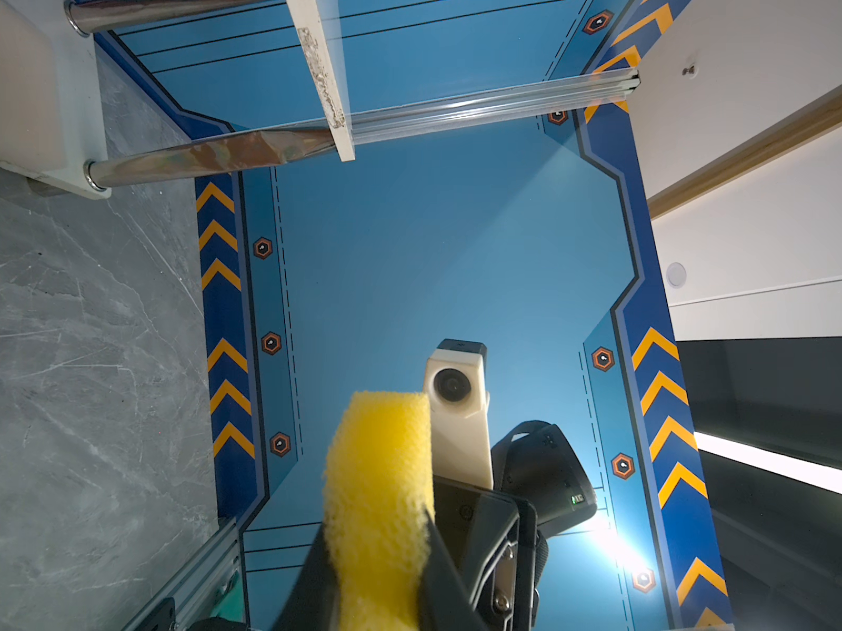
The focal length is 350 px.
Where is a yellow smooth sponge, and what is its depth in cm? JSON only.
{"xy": [377, 494], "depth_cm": 7.8}
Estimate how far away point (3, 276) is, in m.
0.341
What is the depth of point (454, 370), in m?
0.209
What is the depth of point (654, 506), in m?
0.685
